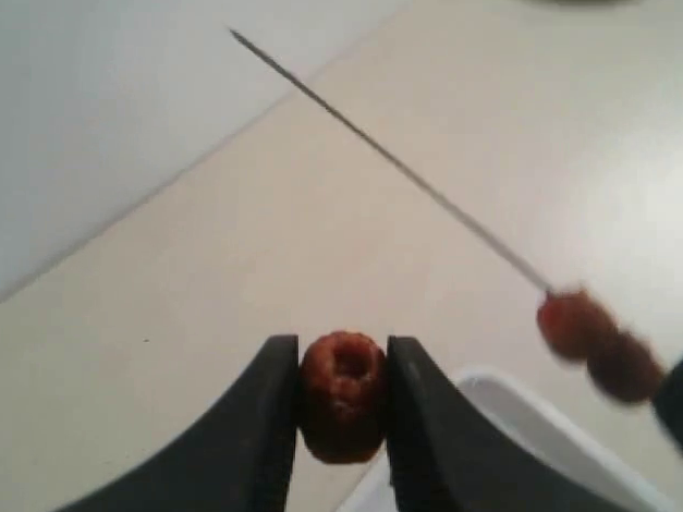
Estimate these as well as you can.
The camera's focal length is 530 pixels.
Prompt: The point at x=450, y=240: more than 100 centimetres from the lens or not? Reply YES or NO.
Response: NO

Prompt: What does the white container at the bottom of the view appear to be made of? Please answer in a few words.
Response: Apparently smooth plastic

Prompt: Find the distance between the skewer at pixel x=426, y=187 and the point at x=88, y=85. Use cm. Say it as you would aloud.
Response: Twenty-five centimetres

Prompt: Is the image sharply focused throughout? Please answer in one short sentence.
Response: No, the image is soft and noticeably blurry in places.

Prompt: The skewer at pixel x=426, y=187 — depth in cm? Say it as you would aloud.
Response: Forty-two centimetres

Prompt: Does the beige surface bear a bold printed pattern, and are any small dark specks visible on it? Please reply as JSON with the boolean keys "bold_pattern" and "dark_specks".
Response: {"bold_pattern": false, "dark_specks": true}

